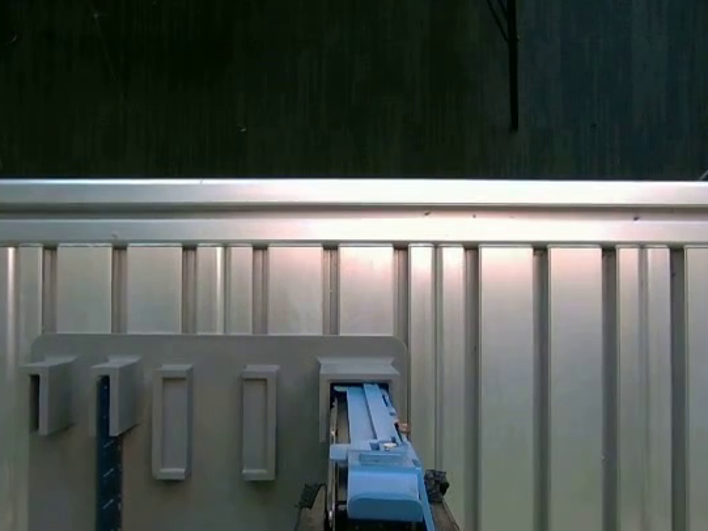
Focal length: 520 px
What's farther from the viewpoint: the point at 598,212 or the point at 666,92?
the point at 666,92

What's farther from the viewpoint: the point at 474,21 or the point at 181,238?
the point at 474,21

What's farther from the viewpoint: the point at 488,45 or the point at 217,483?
the point at 488,45

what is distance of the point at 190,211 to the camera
288 mm

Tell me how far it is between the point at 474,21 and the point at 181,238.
1086 mm

